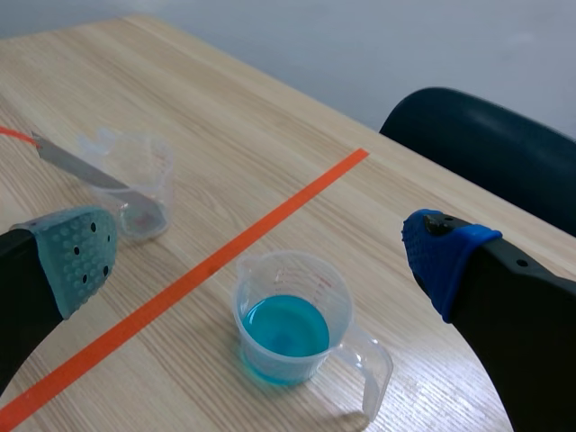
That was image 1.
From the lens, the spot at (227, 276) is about 37.3 centimeters away.
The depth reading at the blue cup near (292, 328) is 32.2 centimeters.
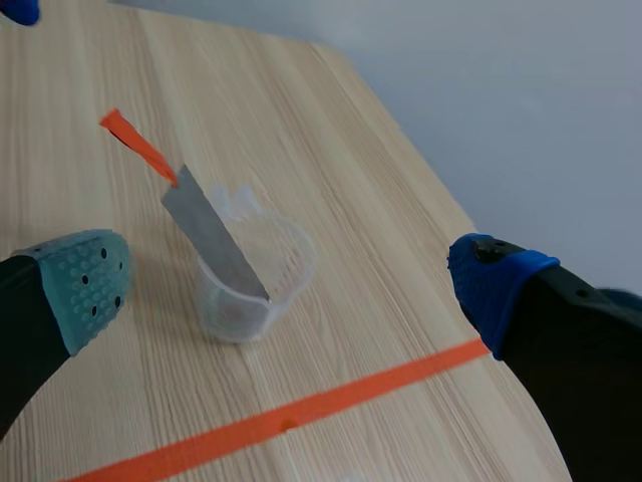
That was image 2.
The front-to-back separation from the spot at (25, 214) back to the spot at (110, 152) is 8.0 centimeters.
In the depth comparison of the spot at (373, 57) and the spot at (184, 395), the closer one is the spot at (184, 395).
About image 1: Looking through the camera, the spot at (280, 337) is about 31.4 centimeters away.
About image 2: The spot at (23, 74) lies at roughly 44.0 centimeters from the camera.
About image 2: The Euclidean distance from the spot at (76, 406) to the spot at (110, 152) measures 26.4 centimeters.
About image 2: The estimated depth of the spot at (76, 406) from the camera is 26.4 centimeters.
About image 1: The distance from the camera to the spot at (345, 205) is 47.3 centimeters.
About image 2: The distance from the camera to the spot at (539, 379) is 8.2 centimeters.
